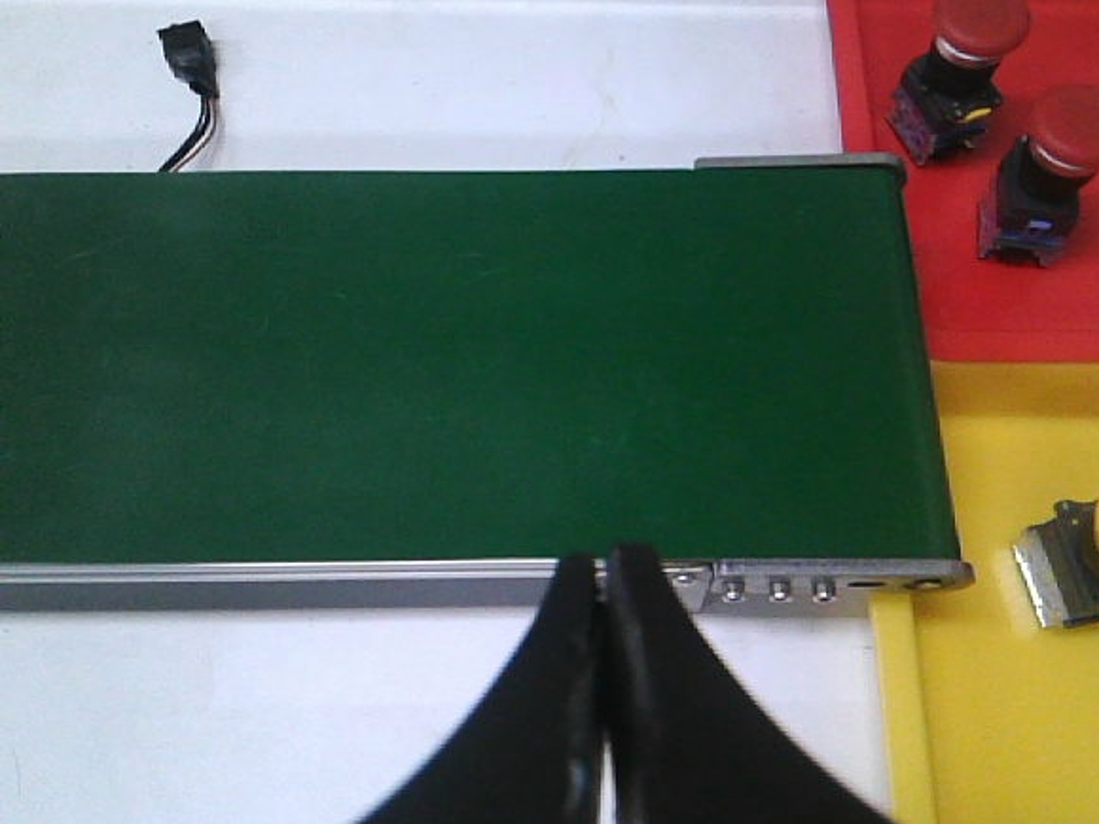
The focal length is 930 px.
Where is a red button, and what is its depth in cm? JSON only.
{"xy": [982, 19], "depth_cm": 37.1}
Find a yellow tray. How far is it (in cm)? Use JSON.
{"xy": [1033, 735], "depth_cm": 33.0}
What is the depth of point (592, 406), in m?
0.313
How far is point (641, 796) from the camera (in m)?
0.069
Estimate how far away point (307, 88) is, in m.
0.461
